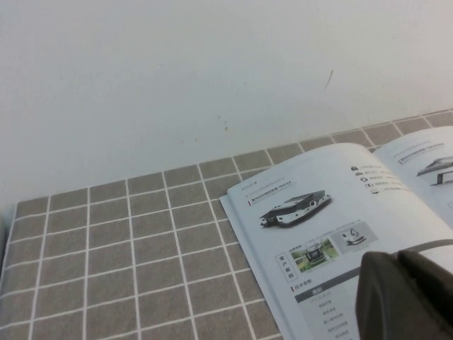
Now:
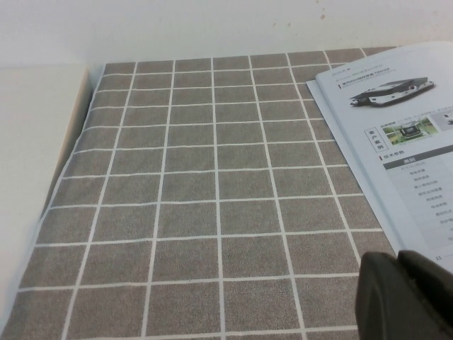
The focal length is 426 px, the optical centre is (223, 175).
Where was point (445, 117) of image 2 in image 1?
[344, 237]
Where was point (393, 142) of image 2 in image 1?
[301, 269]
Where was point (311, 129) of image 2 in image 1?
[228, 257]
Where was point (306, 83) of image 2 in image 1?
[220, 199]
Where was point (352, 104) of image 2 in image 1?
[262, 225]
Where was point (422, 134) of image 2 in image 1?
[325, 259]
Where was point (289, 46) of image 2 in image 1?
[199, 158]
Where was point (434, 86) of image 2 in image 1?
[331, 200]
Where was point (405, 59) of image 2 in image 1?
[303, 169]
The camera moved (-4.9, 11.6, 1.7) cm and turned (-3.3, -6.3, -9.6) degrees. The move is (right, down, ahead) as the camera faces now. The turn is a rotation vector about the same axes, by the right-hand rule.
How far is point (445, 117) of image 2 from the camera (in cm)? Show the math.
Match in image 1: (344, 237)
Lens distortion: small
Without the rotation = (344, 237) rotated by (3.3, 6.3, 9.6) degrees = (384, 238)
Disparity in y = 238 - 117 = 121 px
Pixels from centre = 238 - 175 = 63 px
Depth = (focal length * move down - pixels from centre * move ahead) / disparity = (426 * 11.6 - 63 * 1.7) / 121 = (4941.6 - 107.1) / 121 = 4834.5 / 121 = 40.0 cm
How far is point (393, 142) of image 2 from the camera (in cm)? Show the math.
Match in image 1: (301, 269)
Lens distortion: small
Without the rotation = (301, 269) rotated by (3.3, 6.3, 9.6) degrees = (334, 261)
Disparity in y = 261 - 142 = 119 px
Pixels from centre = 261 - 175 = 86 px
Depth = (focal length * move down - pixels from centre * move ahead) / disparity = (426 * 11.6 - 86 * 1.7) / 119 = (4941.6 - 146.2) / 119 = 4795.4 / 119 = 40.3 cm
